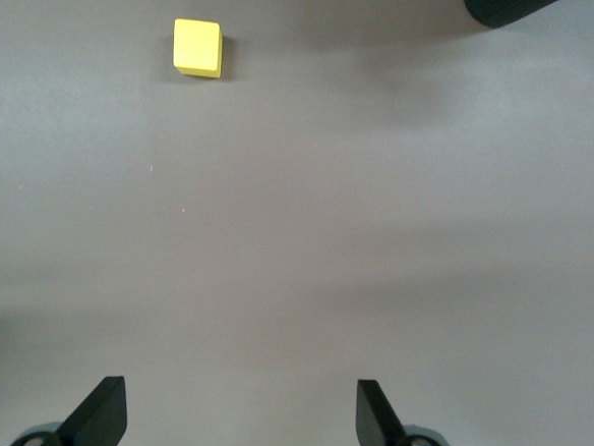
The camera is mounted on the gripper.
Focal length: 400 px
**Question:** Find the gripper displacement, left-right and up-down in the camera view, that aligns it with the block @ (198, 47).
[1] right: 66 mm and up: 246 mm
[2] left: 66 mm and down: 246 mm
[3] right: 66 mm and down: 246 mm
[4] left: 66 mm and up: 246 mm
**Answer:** [4] left: 66 mm and up: 246 mm

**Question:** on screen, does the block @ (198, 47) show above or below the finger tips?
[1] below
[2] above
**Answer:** [2] above

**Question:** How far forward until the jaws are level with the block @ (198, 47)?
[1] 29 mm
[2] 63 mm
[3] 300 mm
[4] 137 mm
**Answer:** [3] 300 mm

